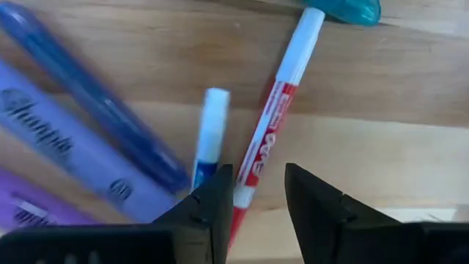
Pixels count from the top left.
- My camera shows the blue pen; should I move up or down in this frame to point straight at it? Answer in a sentence.
- From the wrist cam's viewpoint, getting the tool on the blue pen means going up.
- What's the depth to the blue-and-white marker at [210, 136]? In inches, please. No need to be exact. Answer in a sentence.
- Measured from the camera, the blue-and-white marker at [210, 136] is 4 inches away.
- Can you confirm the blue-and-white marker at [210, 136] lies to the right of the end effector? Write 1 for yes and 0 for no.
- 0
- In the end effector's frame, what displacement reaches the red-and-white marker at [275, 116]? In inches, please. No need to be exact. Answer in a sentence.
- The end effector reaches the red-and-white marker at [275, 116] with its fingertips after moving 0 inches right, 1 inch up and 0 inches forward.
- Does the end effector have to travel left to line up with the blue pen? Write 1 for yes and 0 for no.
- 1
